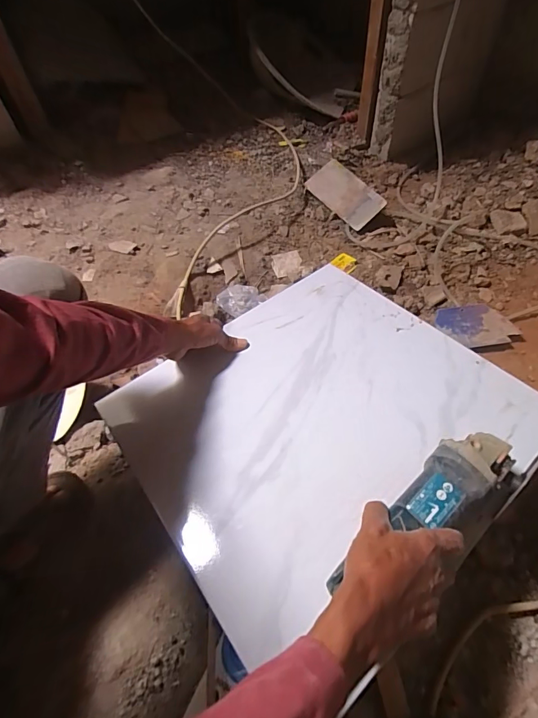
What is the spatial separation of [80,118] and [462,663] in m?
1.58

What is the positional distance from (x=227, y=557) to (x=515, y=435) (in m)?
0.40

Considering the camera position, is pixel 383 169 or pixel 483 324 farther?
pixel 383 169

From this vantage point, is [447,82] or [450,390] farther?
[447,82]

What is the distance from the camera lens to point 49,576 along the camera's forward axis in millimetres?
602

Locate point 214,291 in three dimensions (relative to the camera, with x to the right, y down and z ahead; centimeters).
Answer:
(-11.0, -16.2, 91.7)

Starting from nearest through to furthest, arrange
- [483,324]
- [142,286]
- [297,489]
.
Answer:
[297,489]
[483,324]
[142,286]

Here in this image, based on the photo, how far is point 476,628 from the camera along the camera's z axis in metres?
0.55

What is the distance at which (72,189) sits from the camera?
1.14 metres

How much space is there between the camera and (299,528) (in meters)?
0.52

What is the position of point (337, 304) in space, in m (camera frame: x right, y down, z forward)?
(0.134, -0.112, 0.754)

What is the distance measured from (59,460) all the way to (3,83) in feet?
3.66

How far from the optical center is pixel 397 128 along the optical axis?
1140 mm

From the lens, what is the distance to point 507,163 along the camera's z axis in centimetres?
109.3

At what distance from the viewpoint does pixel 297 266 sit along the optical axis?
95.7 cm

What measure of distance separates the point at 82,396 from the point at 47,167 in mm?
845

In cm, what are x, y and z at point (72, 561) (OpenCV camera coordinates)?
(-24.7, 25.2, 60.8)

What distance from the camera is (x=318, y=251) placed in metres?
0.99

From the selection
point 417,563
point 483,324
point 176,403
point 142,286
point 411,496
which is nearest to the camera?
point 417,563

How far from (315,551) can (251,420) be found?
0.19m

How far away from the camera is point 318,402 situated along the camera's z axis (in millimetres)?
619

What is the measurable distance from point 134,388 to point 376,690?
0.51 meters

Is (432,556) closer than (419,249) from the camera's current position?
Yes
